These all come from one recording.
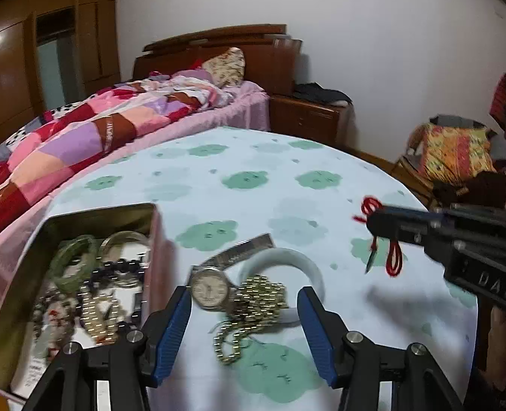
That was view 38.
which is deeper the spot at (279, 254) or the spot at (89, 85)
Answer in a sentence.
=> Checking the spot at (279, 254) against the spot at (89, 85), the farther from the camera turns out to be the spot at (89, 85).
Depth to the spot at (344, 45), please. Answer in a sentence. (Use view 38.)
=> The spot at (344, 45) appears at a camera distance of 52.7 inches.
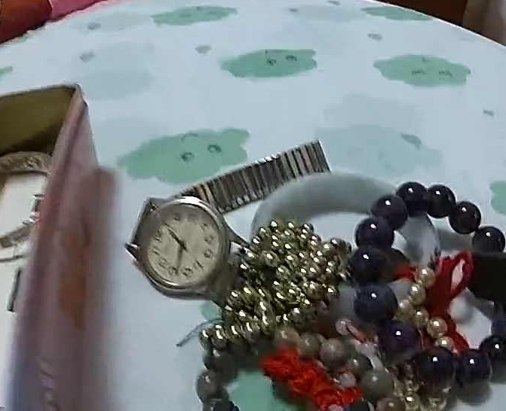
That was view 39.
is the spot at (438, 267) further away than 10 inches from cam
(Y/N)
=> N
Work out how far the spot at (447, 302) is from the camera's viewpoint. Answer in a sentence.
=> The distance from the camera to the spot at (447, 302) comes out to 6.0 inches.
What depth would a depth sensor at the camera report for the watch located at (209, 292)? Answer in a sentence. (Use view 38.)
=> The watch located at (209, 292) has a depth from the camera of 6.8 inches.
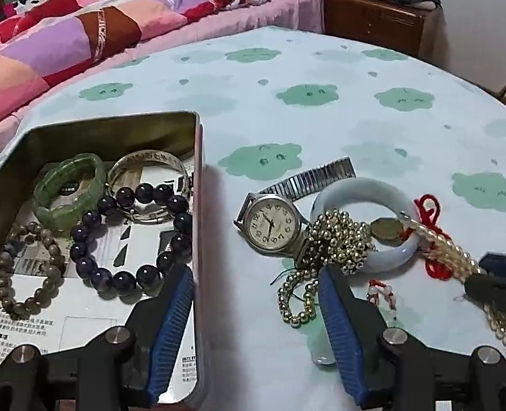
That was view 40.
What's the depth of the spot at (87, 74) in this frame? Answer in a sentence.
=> From where the picture was taken, the spot at (87, 74) is about 30.6 inches away.
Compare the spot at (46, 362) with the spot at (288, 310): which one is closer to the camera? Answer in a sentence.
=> In the depth comparison of the spot at (46, 362) and the spot at (288, 310), the closer one is the spot at (46, 362).
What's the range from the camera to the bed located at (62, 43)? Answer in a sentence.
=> In camera coordinates, the bed located at (62, 43) has a depth of 28.8 inches.
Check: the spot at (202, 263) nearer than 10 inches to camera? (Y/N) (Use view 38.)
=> Y
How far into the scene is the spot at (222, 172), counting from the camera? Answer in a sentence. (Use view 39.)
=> The distance from the camera to the spot at (222, 172) comes out to 8.8 inches.
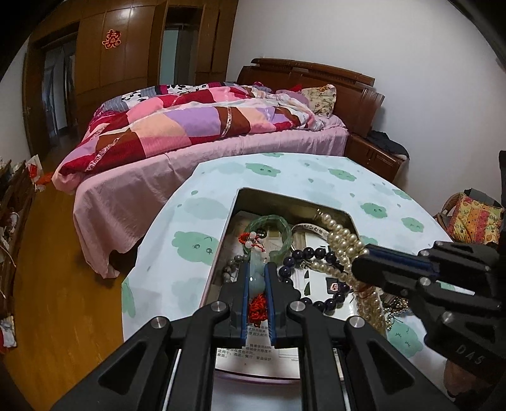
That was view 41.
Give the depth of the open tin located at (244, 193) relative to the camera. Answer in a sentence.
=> The distance from the camera to the open tin located at (244, 193) comes out to 9.2 inches.
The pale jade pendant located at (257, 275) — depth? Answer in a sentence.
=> From where the picture was taken, the pale jade pendant located at (257, 275) is about 4.2 inches away.
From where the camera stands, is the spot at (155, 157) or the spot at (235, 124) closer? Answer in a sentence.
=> The nearer to the camera, of the spot at (155, 157) and the spot at (235, 124), is the spot at (155, 157).
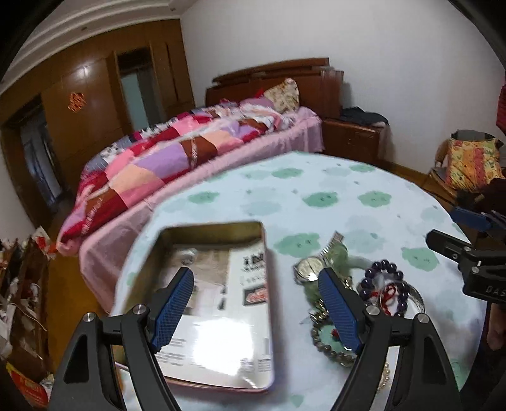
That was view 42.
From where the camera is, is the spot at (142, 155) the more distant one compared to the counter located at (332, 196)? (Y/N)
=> Y
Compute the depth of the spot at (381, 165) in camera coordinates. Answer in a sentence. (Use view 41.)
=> The spot at (381, 165) appears at a camera distance of 51.1 inches.
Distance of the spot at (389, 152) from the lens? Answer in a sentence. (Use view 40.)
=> From the lens, the spot at (389, 152) is about 10.3 inches away.
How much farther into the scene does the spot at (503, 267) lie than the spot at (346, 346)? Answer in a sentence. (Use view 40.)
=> Depth-wise, the spot at (503, 267) exceeds the spot at (346, 346) by 2.6 inches.
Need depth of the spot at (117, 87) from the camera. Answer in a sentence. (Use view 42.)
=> The spot at (117, 87) appears at a camera distance of 73.1 inches.
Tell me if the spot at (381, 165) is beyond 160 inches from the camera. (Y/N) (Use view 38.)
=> N
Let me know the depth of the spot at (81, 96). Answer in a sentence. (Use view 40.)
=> The camera sees the spot at (81, 96) at a depth of 13.6 inches.
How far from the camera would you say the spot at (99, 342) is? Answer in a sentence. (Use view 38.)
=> The spot at (99, 342) appears at a camera distance of 4.4 inches.
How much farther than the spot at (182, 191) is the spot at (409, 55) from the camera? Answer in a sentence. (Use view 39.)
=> Relative to the camera, the spot at (409, 55) is deeper than the spot at (182, 191) by 4.5 inches.
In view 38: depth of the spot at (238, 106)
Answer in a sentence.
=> In camera coordinates, the spot at (238, 106) has a depth of 52.9 inches.
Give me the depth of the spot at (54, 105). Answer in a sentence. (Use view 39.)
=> The distance from the camera to the spot at (54, 105) is 8.3 inches.
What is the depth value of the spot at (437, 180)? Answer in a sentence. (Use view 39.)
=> The distance from the camera to the spot at (437, 180) comes out to 8.6 inches.
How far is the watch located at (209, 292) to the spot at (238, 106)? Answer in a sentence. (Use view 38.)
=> As the crow flies, the watch located at (209, 292) to the spot at (238, 106) is 53.5 inches.
